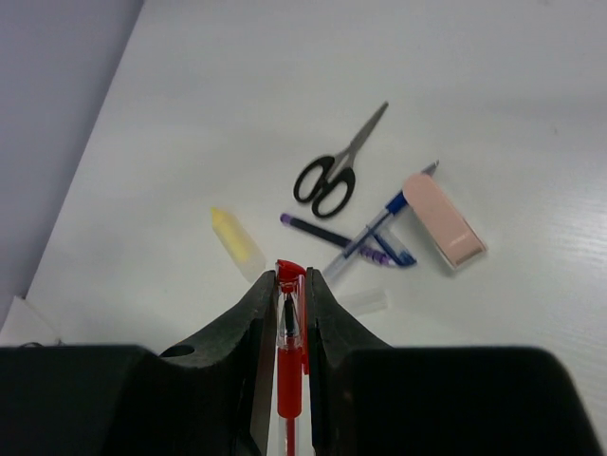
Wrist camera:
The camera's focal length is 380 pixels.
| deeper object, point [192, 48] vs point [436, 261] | point [192, 48] |
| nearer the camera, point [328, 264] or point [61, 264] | point [328, 264] |
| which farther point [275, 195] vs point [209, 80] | point [209, 80] |
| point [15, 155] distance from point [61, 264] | 7.4 inches |
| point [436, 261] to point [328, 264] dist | 3.4 inches |
